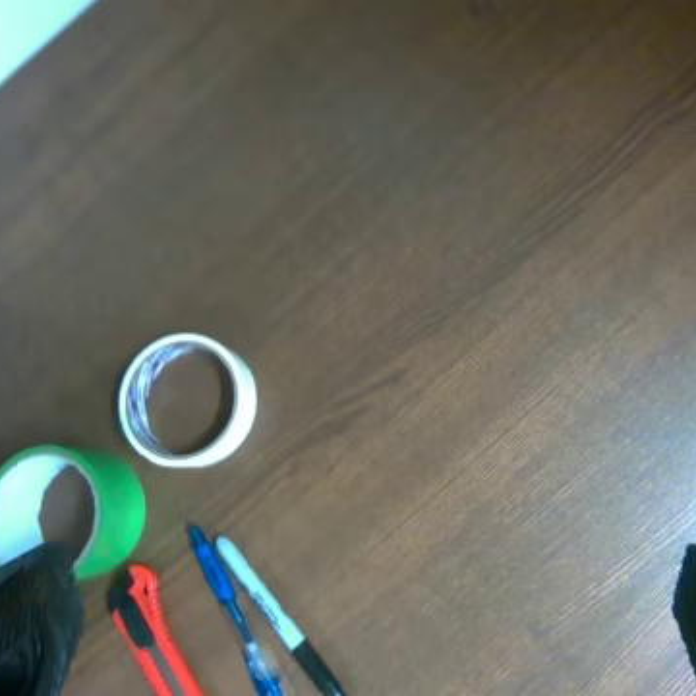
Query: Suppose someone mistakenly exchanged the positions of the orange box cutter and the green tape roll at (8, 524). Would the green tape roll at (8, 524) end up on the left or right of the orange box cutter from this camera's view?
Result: right
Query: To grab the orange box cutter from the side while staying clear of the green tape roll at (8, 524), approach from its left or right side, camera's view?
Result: right
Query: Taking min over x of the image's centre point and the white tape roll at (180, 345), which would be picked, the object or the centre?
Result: the object
